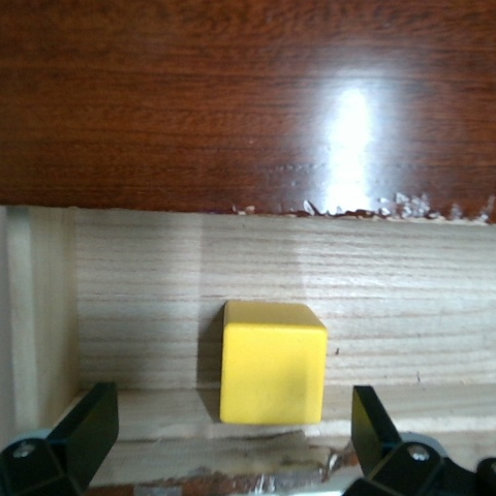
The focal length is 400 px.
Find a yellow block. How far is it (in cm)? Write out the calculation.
Location: (275, 341)
Endpoints: (222, 361), (324, 366)
Apparent size = √((324 - 222)² + (366 - 361)²) = 102 px
Physical size ≈ 4.8 cm
Depth = focal length × physical size / apparent size = 400 × 4.8 / 102 = 18.8 cm
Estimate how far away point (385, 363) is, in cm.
23.7
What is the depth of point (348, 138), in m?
0.140
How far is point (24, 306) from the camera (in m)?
0.168
